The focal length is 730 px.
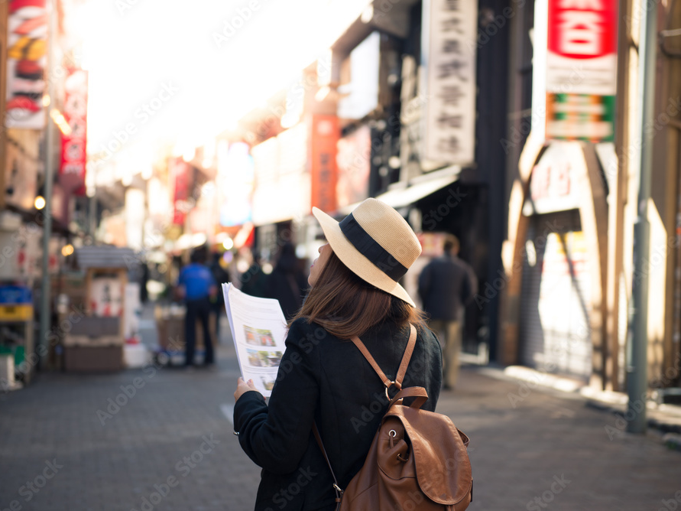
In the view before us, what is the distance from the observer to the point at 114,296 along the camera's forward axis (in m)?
12.5

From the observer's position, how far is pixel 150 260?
5545 cm

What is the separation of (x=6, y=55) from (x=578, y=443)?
475 inches

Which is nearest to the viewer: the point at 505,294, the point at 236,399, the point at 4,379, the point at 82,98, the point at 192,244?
the point at 236,399

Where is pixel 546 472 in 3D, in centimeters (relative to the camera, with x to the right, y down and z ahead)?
(169, 178, 606)

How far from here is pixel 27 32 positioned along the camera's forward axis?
506 inches

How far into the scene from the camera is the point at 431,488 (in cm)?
192

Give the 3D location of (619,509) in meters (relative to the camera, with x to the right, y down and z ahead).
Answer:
(1.94, 1.77, 5.13)

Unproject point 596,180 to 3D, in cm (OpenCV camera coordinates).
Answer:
(365, -107, 1050)

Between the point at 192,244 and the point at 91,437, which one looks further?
the point at 192,244

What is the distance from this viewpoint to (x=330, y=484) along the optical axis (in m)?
2.10

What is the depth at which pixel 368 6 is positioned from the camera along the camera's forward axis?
1890 cm

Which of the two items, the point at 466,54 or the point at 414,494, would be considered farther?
the point at 466,54

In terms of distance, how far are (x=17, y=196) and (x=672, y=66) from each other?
14.5 meters

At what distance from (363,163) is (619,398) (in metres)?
12.7

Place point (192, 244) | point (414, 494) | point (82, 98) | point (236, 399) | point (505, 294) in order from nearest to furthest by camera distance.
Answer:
point (414, 494), point (236, 399), point (505, 294), point (82, 98), point (192, 244)

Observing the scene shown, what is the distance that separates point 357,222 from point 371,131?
18657mm

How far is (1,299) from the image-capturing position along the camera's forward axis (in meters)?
10.4

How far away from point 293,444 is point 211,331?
11698mm

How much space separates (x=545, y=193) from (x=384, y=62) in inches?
330

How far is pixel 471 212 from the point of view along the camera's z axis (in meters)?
14.5

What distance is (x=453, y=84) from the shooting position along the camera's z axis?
1318cm

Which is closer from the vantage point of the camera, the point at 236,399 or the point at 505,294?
the point at 236,399
